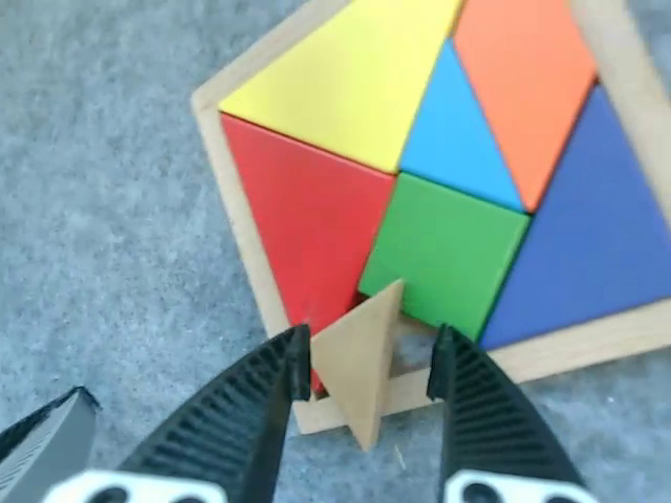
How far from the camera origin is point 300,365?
11.3 centimetres

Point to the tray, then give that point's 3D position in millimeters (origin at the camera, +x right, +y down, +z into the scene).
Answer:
[545, 351], at (46, 23, 111)

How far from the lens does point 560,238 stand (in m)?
0.108

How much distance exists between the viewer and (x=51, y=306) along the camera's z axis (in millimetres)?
221

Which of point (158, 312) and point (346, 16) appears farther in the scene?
point (158, 312)

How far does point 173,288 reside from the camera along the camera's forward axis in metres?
0.182

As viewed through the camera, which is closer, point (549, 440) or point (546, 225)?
point (549, 440)

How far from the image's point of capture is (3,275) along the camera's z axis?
9.55 inches

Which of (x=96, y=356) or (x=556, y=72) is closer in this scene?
(x=556, y=72)

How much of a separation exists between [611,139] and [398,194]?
50mm

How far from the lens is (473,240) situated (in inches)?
4.61

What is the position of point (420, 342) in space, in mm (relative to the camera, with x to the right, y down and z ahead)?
(20, 24, 127)

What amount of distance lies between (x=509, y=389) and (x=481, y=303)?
0.025 m

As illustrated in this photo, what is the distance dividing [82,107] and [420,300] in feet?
0.579

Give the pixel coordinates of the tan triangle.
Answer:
(356, 388)

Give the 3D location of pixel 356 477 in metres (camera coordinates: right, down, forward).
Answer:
(0.003, 0.070, 0.146)

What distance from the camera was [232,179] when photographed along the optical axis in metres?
0.155

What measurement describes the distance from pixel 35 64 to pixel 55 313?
0.391 feet

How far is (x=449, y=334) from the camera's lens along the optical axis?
0.117 metres
